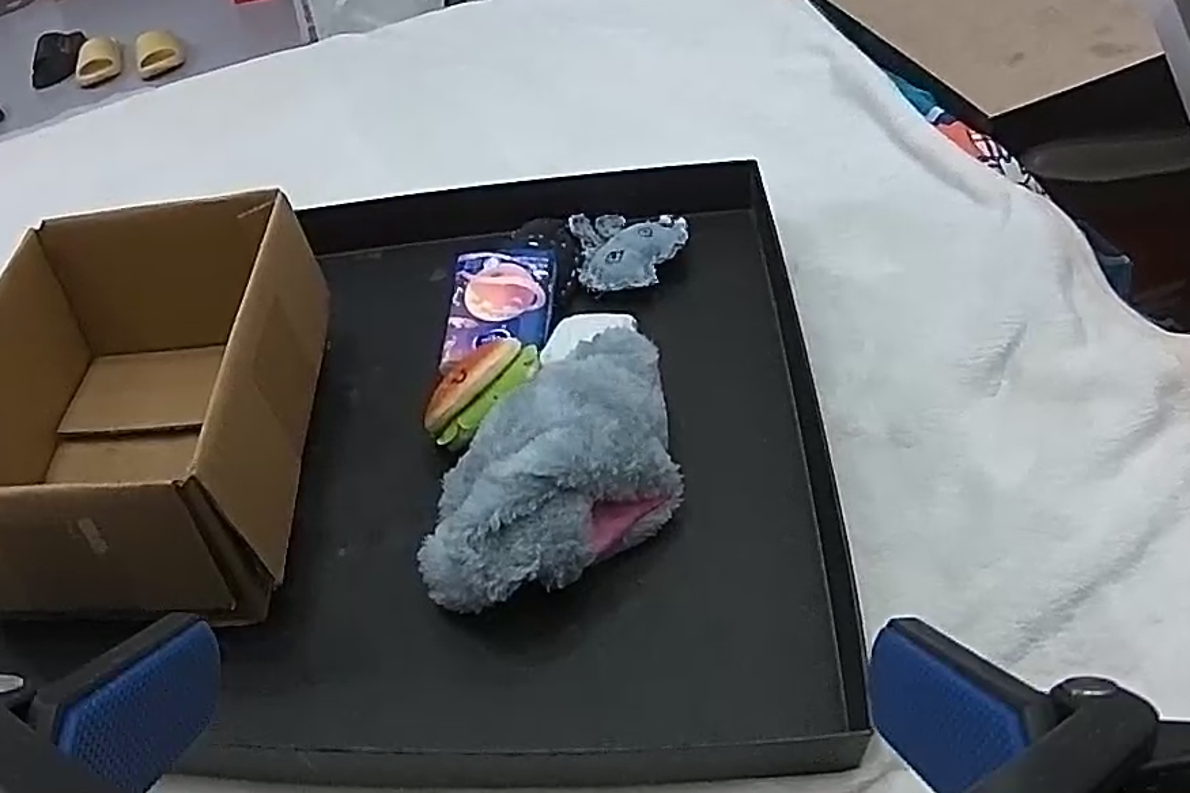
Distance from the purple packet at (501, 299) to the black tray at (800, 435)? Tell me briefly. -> approx 0.160 metres
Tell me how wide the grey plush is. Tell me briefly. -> Maybe 0.079 metres.
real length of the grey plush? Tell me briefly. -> Approximately 0.134 metres.
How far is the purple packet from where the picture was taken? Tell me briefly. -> The purple packet sits about 0.500 metres away.
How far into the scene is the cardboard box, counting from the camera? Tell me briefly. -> Roughly 0.500 metres.
